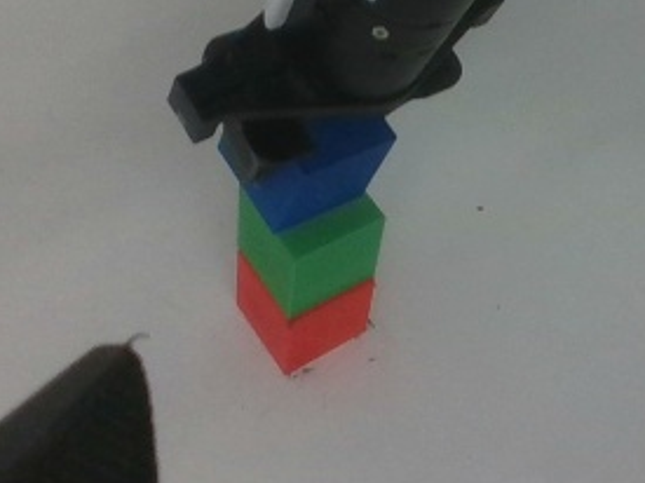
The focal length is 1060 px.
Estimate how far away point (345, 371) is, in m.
0.542
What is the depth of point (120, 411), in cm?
10.7
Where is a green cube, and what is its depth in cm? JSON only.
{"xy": [313, 261], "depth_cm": 47.7}
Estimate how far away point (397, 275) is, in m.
0.584
